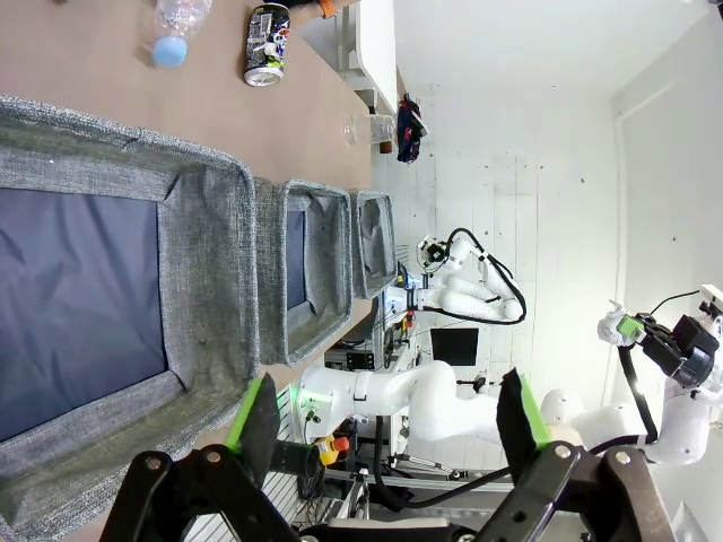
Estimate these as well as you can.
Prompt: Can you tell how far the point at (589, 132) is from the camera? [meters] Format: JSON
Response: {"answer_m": 3.128}

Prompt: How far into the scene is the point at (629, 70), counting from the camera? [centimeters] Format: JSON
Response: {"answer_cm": 240.7}

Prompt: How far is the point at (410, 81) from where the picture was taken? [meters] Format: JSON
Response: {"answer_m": 3.344}

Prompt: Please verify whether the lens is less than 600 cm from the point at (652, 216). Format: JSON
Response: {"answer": true}

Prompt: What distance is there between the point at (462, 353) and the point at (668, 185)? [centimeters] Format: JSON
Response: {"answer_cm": 204.6}

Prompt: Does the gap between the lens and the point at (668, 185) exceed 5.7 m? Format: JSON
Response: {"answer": false}

